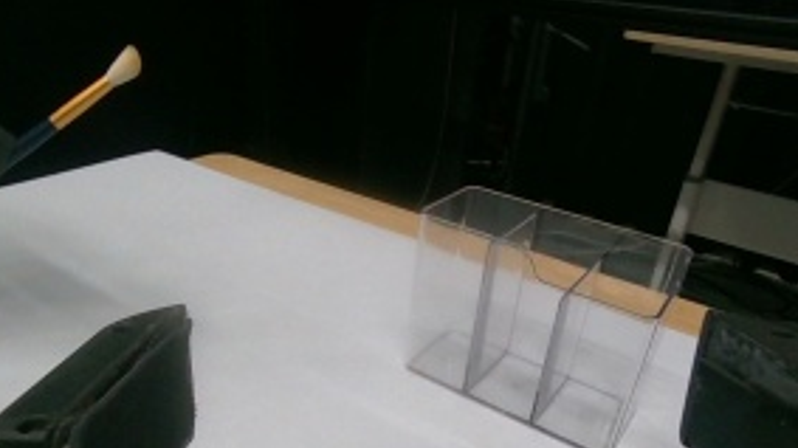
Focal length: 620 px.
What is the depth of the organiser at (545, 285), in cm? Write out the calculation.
Actual span: about 12.5 cm
Edges: (419, 266), (651, 354)
Apparent span = sqrt((651 - 419)^2 + (354 - 266)^2) = 248 px
Distance from the camera = focal length * actual span / apparent span = 620 * 12.5 / 248 = 31.2 cm
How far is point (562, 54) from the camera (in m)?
1.870
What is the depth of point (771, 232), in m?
1.508
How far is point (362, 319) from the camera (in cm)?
41.9
